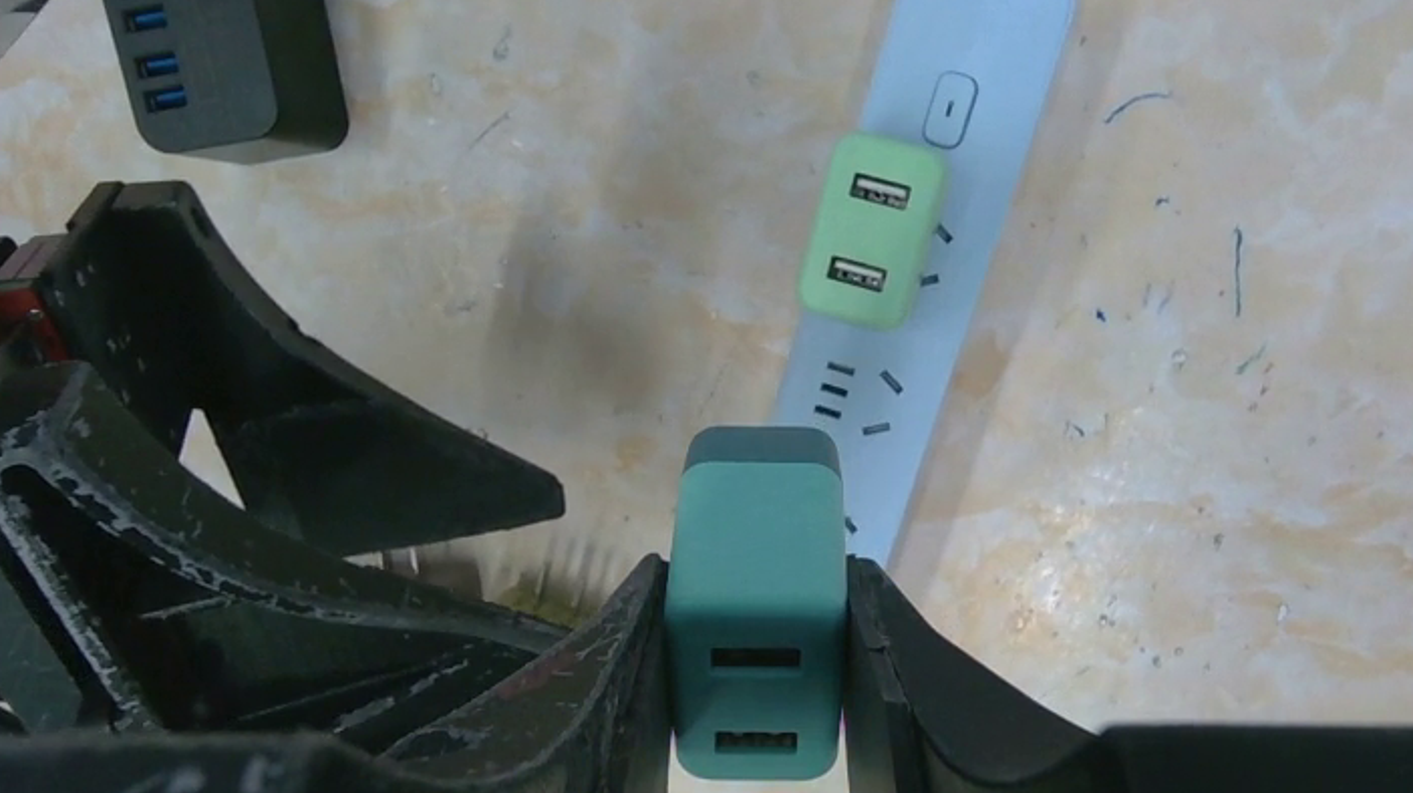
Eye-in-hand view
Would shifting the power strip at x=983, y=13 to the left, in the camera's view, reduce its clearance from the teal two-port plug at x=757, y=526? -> yes
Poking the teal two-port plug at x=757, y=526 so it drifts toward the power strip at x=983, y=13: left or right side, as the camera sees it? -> left
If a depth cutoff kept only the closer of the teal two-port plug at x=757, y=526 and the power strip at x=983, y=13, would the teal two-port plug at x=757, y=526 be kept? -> yes
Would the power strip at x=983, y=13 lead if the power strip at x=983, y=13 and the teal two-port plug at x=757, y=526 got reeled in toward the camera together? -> no
